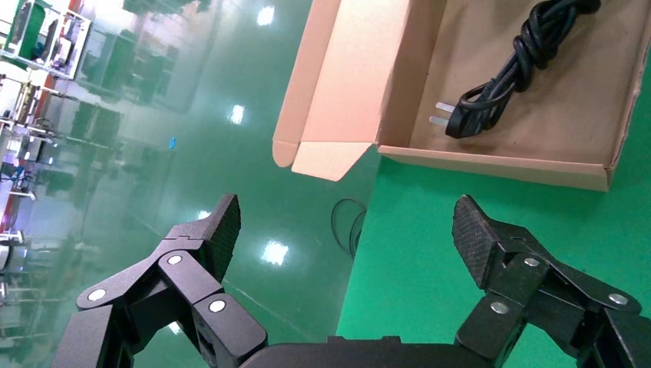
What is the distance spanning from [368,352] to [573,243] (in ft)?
0.864

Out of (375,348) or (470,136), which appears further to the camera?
(470,136)

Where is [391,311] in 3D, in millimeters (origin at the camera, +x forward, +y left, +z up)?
(339, -66, -126)

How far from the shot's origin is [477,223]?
0.135 m

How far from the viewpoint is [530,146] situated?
11.29 inches

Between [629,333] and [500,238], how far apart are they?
0.046 metres

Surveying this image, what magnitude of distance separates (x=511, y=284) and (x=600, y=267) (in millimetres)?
217

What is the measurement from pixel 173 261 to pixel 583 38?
0.347 metres

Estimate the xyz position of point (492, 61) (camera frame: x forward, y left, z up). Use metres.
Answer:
(0.326, -0.163, 0.125)

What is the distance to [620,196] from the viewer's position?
247 millimetres

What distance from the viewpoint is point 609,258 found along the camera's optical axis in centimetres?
24.4

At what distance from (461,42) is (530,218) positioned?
19.6 centimetres

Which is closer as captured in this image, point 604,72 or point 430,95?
point 604,72

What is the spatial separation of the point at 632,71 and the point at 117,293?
1.150ft

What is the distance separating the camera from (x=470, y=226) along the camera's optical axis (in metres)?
0.143

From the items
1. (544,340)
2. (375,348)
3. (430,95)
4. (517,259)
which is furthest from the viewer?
(430,95)

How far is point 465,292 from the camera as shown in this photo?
29.8 centimetres

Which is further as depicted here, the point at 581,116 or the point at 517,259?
the point at 581,116

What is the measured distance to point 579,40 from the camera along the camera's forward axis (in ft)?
0.913

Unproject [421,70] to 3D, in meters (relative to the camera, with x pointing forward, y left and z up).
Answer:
(0.363, -0.103, 0.128)

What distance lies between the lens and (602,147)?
0.835ft

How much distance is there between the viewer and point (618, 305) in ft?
0.291

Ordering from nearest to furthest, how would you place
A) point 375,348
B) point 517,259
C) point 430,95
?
point 375,348
point 517,259
point 430,95
